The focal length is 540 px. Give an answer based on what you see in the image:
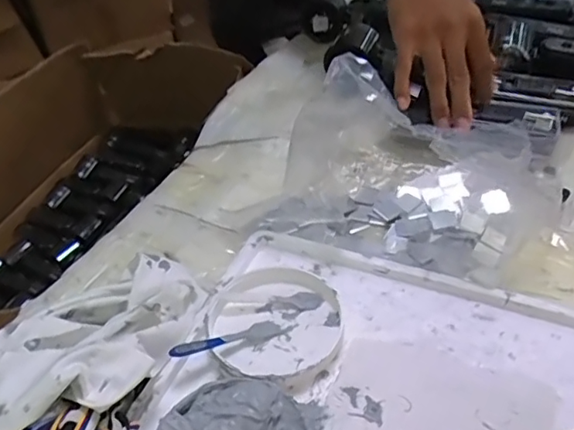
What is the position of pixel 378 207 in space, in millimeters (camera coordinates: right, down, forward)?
(85, -7, 504)

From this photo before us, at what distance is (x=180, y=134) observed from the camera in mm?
1149

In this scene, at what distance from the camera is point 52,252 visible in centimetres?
95.3

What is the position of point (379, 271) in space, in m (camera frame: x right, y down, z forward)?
(0.074, 0.045, 0.434)

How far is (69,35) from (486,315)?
1486 mm

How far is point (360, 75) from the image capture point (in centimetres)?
51.2

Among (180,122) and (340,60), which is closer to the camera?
(340,60)

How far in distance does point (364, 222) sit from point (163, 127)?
77.9cm

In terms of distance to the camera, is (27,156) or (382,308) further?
(27,156)

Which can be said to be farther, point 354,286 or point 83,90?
point 83,90

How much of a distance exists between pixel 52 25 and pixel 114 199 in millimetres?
754

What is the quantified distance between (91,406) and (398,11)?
1.378ft

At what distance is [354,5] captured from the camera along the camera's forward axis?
695 mm

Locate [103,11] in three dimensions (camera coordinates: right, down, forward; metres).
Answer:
(-0.517, -0.573, 1.532)

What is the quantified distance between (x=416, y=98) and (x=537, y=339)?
0.820 ft

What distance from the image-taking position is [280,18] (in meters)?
0.968

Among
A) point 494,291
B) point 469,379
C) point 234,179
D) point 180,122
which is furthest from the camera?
point 180,122

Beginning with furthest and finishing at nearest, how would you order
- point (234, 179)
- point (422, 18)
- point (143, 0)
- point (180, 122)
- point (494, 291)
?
point (143, 0), point (180, 122), point (234, 179), point (422, 18), point (494, 291)

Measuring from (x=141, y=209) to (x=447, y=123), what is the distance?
310 mm

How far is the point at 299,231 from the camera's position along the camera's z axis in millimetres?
492

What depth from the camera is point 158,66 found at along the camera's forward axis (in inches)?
40.40

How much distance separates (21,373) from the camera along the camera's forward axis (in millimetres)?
343

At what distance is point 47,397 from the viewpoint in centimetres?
32.0
